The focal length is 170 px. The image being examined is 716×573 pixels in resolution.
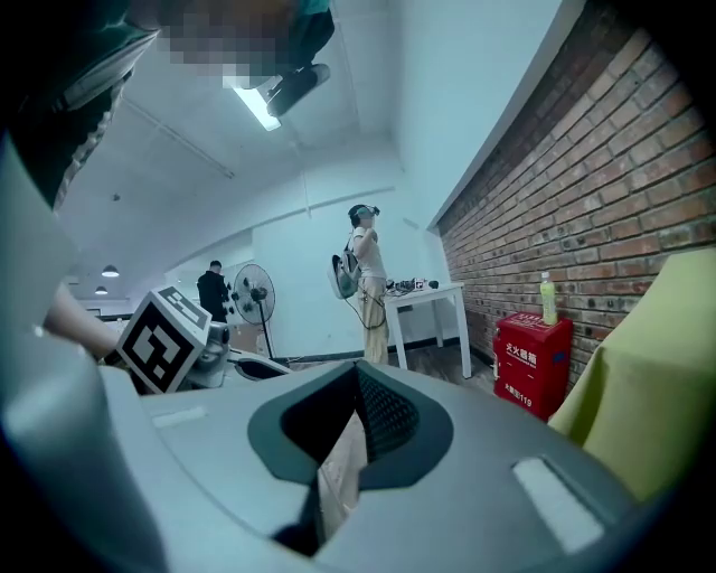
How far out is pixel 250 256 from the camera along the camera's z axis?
3090 mm

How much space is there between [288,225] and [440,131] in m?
2.131

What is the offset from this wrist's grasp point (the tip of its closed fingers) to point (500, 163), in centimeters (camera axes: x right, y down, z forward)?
(78.9, -69.3, 55.8)

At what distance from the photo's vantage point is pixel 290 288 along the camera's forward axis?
88.13 inches

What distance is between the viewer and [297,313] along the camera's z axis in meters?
2.210

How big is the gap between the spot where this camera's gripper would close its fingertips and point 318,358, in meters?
2.338

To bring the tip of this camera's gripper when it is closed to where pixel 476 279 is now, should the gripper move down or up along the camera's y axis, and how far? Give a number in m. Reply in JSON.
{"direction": "up", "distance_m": 0.055}

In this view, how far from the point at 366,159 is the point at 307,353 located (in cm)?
285.5

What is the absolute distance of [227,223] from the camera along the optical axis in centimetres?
243.6

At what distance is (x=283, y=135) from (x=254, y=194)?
1048 mm

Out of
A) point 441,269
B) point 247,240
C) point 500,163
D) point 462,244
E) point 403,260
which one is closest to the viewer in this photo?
point 500,163

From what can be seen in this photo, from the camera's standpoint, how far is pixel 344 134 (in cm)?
215.8

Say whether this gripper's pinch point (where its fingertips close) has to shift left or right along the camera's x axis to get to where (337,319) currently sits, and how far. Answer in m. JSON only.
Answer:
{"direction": "left", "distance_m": 0.277}

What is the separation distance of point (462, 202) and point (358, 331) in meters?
1.803

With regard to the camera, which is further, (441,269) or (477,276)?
(441,269)

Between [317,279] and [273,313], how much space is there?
839 mm

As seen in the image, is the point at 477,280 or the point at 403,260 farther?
the point at 403,260

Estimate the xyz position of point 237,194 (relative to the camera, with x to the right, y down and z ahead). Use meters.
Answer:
(-2.142, -1.504, 2.430)

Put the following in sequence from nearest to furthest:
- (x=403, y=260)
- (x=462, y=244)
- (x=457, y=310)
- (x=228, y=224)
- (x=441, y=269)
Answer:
(x=457, y=310) → (x=462, y=244) → (x=441, y=269) → (x=403, y=260) → (x=228, y=224)

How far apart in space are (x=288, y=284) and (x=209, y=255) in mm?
3028

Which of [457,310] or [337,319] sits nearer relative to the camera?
[457,310]

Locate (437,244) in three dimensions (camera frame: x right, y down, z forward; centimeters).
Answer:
(92.2, -41.0, 186.4)

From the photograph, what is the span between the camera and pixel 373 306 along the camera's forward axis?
1262 millimetres

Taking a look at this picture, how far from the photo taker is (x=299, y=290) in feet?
7.287

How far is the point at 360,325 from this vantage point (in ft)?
6.898

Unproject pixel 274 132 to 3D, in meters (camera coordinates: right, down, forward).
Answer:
(-1.293, -2.244, 1.945)

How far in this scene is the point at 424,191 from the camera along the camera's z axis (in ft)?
5.243
